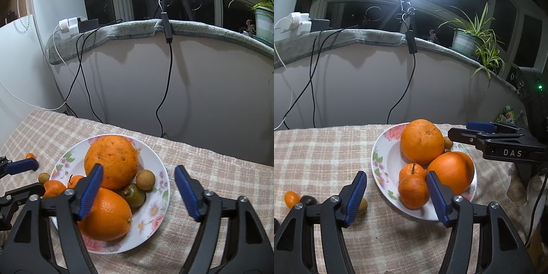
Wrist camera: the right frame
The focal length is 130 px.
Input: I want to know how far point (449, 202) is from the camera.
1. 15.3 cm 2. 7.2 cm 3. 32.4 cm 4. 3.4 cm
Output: 2
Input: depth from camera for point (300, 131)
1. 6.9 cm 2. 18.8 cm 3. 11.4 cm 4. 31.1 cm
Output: 2
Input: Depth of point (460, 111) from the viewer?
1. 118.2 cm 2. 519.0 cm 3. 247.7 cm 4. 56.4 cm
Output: 4
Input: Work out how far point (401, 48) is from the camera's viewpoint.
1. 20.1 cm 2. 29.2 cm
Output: 2
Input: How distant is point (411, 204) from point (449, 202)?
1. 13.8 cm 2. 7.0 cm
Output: 2
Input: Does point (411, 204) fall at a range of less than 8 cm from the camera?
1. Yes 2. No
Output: 2
